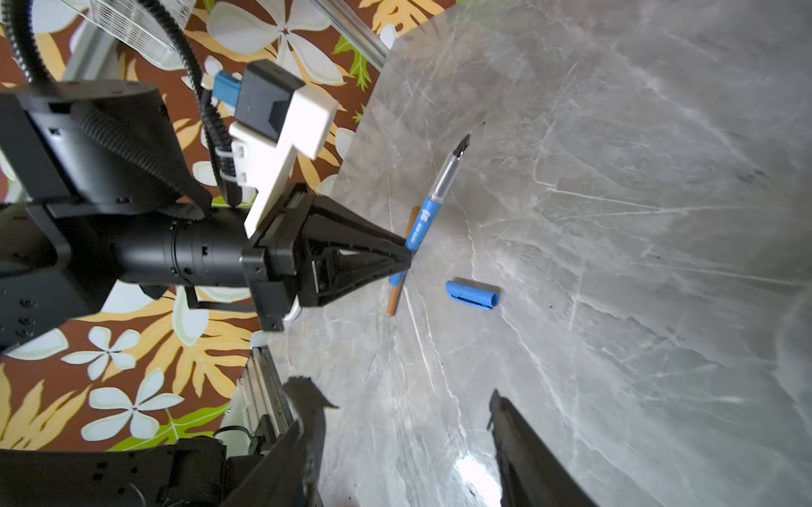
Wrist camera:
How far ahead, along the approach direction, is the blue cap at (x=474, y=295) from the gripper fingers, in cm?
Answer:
16.1
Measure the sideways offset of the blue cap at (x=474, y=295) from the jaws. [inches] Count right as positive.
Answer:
+2.7
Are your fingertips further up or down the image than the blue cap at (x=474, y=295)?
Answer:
down
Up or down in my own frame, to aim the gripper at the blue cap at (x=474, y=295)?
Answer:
down
